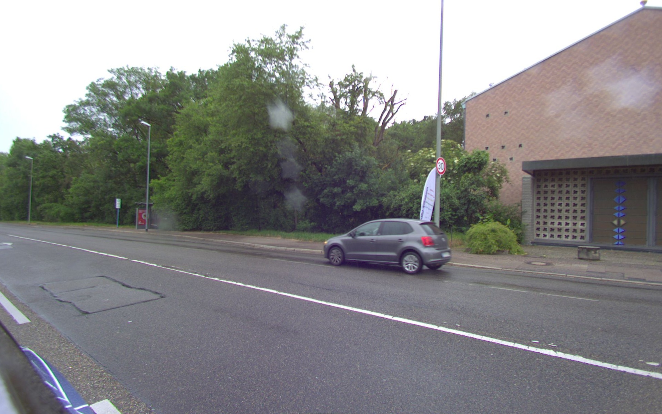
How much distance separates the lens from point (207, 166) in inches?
1039

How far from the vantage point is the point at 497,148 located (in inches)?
864

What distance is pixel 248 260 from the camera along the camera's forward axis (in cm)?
1126

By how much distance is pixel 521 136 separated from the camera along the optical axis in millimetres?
21142

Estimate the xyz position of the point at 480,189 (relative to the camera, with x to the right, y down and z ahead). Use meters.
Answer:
(7.72, -0.78, 17.19)

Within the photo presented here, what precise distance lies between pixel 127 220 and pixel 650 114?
5092cm

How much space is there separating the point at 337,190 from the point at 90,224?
44406mm

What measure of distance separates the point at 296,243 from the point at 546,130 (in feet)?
52.6

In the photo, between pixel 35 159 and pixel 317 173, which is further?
pixel 35 159

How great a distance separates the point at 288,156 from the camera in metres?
21.1

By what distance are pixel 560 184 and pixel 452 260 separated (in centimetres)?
1221

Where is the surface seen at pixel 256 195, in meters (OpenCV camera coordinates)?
(-5.21, -0.77, 25.75)

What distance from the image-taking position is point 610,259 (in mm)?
11362

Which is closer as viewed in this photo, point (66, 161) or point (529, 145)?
point (529, 145)

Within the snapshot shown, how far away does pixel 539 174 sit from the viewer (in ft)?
57.1

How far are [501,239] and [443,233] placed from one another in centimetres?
562

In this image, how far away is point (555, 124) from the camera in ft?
65.7

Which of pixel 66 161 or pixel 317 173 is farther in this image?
pixel 66 161

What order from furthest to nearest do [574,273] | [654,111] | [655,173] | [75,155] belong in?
[75,155] > [654,111] > [655,173] > [574,273]

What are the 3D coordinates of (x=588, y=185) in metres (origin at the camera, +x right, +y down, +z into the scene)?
(12.31, -0.91, 16.10)

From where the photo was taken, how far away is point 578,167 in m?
15.4

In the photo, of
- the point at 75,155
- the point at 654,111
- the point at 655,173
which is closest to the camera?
the point at 655,173

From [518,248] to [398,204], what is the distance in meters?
6.95
